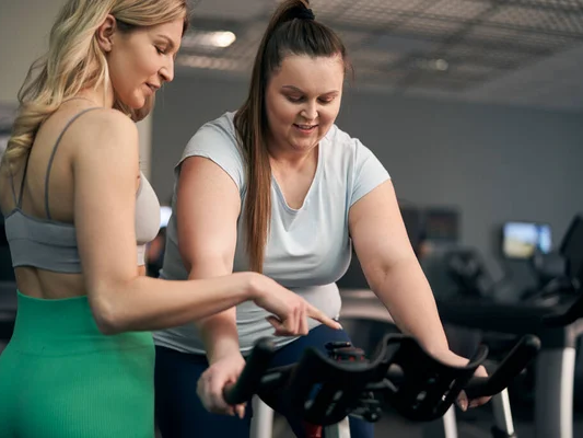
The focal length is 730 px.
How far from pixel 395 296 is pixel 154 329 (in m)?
0.54

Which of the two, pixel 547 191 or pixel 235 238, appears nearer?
pixel 235 238

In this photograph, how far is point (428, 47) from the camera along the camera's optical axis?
21.4 ft

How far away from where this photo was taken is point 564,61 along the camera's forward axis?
22.6 ft

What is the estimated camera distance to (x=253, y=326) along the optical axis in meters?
1.41

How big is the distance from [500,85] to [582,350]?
4.37 metres

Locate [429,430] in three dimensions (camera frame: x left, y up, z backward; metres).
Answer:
(-0.41, -0.63, -2.19)

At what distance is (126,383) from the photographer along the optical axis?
1.10 metres

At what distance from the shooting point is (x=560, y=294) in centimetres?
540

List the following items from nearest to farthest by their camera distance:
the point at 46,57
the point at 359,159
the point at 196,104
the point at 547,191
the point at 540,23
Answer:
the point at 46,57, the point at 359,159, the point at 540,23, the point at 196,104, the point at 547,191

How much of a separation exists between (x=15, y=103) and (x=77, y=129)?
298 centimetres

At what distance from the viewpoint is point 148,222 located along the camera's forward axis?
1.19 m

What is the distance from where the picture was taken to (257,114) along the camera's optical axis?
1.39 metres

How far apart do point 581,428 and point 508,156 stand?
5937mm

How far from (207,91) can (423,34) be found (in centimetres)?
276

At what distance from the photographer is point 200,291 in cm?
101

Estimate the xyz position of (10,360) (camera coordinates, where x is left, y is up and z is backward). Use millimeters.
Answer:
(425, -214, -1101)

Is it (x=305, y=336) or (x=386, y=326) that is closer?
(x=305, y=336)

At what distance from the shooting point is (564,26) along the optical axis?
5.79 metres

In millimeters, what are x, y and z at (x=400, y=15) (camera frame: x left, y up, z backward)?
(-837, 1553, -5592)

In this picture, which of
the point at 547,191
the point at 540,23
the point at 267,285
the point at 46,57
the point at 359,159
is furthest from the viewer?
the point at 547,191

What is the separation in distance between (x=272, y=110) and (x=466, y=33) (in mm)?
5058

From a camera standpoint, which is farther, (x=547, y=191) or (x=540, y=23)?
(x=547, y=191)
